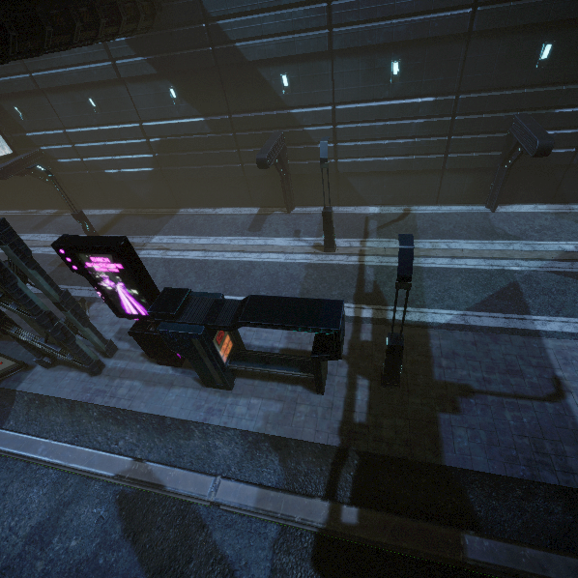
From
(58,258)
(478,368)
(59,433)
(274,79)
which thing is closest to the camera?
(478,368)

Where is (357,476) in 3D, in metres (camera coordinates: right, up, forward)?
(2.14, -5.81, 9.69)

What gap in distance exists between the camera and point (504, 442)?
357 inches

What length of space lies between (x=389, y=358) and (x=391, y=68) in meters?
13.7

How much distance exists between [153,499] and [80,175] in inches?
892

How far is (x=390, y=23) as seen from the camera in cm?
1323

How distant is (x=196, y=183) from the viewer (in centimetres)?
2152

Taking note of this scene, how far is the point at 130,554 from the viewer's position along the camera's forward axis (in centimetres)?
952

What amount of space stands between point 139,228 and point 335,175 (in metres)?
14.0

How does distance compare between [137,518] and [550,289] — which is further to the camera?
[550,289]

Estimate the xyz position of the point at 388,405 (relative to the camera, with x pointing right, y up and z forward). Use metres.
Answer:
(3.34, -3.91, 10.38)

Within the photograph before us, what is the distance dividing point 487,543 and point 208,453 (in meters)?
8.50

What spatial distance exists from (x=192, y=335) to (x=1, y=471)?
32.2 ft

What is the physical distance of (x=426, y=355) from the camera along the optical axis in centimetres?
1149

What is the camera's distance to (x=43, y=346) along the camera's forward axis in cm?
1231

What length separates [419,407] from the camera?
1018 centimetres

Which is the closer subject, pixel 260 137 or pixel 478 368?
pixel 478 368

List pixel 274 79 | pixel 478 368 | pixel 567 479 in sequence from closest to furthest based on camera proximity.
pixel 567 479 → pixel 478 368 → pixel 274 79

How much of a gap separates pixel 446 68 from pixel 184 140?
48.7 ft

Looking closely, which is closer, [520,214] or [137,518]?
[137,518]

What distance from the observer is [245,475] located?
10476 millimetres

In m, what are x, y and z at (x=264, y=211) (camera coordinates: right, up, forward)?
(-1.66, 5.34, 21.14)

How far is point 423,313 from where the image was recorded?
1288 cm
